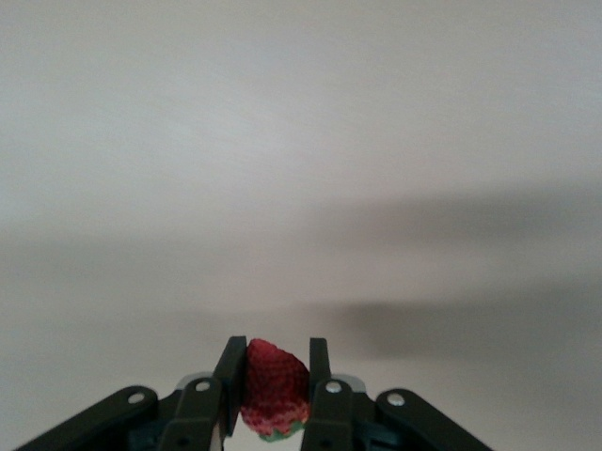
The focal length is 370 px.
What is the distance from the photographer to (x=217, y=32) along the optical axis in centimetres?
22.1

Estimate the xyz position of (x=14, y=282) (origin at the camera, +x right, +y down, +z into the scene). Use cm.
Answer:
(-22.5, 4.3, 28.0)

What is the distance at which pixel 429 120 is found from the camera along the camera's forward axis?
8.21 inches

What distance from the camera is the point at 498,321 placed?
221mm

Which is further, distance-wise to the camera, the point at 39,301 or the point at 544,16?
the point at 39,301

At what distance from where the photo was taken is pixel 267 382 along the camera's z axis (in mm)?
135

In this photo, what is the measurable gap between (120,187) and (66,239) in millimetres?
62

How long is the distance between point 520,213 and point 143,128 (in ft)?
0.789

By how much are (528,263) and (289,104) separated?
17.0 centimetres

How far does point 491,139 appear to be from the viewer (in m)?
0.204

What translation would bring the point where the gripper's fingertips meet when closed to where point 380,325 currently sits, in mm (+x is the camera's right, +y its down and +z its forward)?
(61, 4, 71)

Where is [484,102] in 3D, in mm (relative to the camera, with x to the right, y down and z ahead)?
(101, -69, 202)

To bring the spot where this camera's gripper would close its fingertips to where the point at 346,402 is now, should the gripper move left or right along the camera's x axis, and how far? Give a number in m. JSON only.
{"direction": "right", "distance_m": 0.024}

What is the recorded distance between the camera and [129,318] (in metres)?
0.267

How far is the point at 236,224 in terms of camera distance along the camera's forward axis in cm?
24.0

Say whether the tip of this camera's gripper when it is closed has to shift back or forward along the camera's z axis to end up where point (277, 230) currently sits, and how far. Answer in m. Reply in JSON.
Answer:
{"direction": "forward", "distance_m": 0.072}

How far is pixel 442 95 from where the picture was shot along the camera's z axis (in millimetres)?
205

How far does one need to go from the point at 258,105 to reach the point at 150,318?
0.169 metres

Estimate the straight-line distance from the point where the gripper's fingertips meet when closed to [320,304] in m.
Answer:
0.079

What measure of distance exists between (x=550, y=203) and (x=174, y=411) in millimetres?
215

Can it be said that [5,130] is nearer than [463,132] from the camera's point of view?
No

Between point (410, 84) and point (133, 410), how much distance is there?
7.96 inches

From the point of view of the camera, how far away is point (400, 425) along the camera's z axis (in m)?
0.099

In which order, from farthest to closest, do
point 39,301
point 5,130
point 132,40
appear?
1. point 39,301
2. point 5,130
3. point 132,40

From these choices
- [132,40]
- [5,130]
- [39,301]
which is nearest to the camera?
[132,40]

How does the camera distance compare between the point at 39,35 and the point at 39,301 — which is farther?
the point at 39,301

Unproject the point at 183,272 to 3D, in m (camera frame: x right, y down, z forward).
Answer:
(-0.083, 0.031, 0.253)
